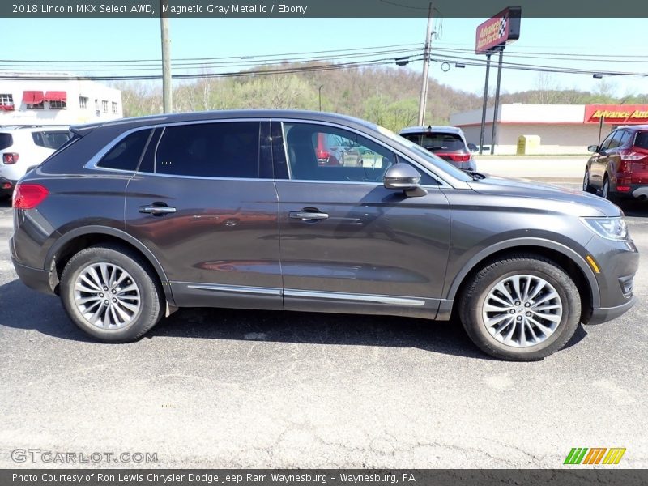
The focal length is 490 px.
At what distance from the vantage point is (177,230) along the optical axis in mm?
3754

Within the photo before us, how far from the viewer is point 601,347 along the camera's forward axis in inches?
154

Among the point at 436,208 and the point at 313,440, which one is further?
the point at 436,208

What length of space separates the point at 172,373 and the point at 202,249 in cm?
94

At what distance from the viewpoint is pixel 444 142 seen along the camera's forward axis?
10.2 meters

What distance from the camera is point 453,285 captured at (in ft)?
11.8

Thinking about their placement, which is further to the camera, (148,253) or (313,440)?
(148,253)

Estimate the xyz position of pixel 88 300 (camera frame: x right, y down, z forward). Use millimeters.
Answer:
(-1914, 464, 3969)

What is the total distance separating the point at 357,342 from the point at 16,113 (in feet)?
208

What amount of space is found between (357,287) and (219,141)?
1.58 m

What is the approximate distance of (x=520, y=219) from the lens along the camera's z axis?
346 centimetres

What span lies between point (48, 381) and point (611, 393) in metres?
3.80

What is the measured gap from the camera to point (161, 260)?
3846 mm

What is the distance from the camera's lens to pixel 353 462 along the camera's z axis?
256 centimetres

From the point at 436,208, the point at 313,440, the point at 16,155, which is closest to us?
the point at 313,440

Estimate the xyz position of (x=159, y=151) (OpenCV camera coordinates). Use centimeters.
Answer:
(-132, -74, 392)

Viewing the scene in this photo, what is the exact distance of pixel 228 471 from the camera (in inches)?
98.3

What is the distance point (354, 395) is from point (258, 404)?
0.62m

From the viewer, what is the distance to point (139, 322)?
3930mm

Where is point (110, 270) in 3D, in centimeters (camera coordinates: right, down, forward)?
(-173, 23, 395)

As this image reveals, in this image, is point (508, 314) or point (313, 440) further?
point (508, 314)

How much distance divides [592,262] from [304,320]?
7.78 feet

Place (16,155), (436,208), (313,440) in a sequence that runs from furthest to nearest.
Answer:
(16,155), (436,208), (313,440)
